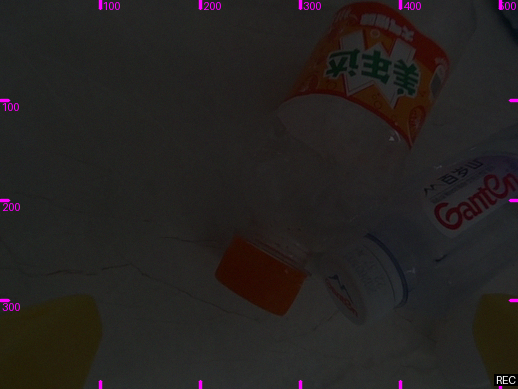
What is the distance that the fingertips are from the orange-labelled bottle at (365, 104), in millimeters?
Roughly 69 mm
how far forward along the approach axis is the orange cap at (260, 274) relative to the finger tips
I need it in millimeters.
Roughly 28 mm
